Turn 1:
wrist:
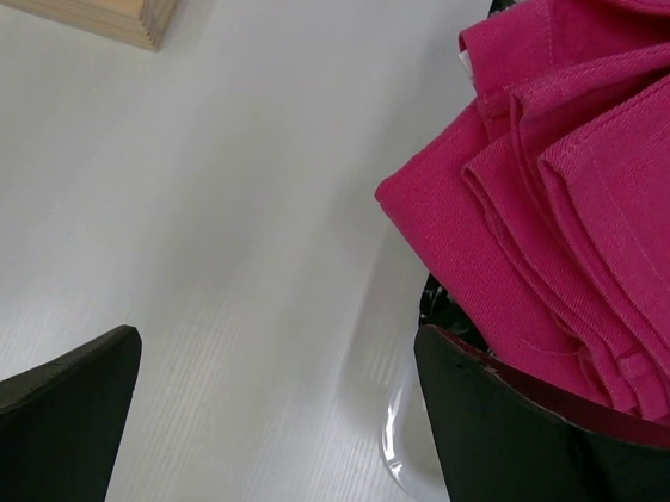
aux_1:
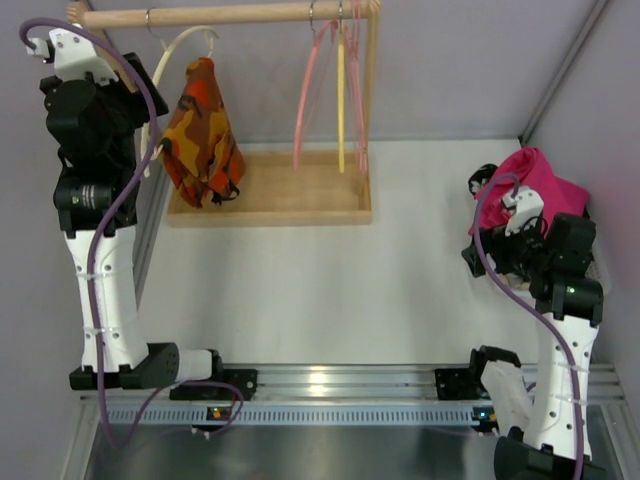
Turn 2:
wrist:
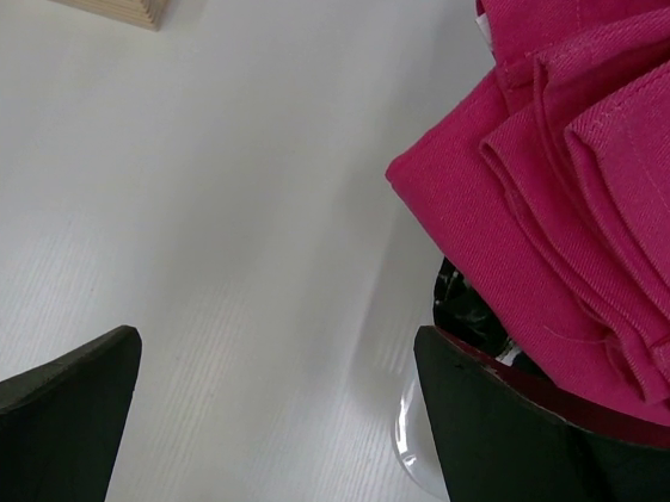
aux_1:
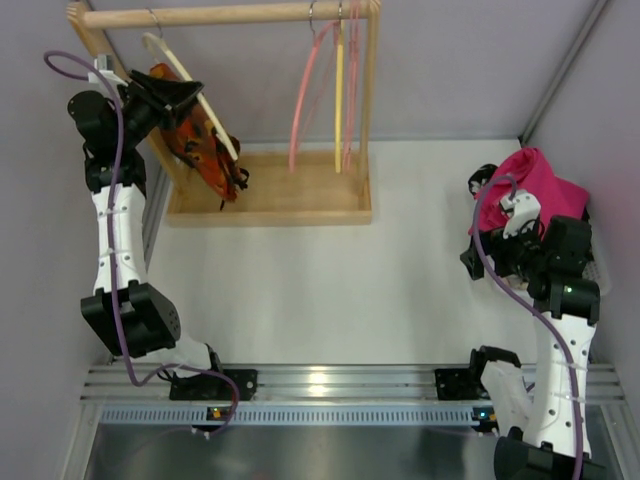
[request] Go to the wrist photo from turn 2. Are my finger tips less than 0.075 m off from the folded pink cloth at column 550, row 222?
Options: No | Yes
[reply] No
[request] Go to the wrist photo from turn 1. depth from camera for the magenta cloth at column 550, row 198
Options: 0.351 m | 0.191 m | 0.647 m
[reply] 0.191 m
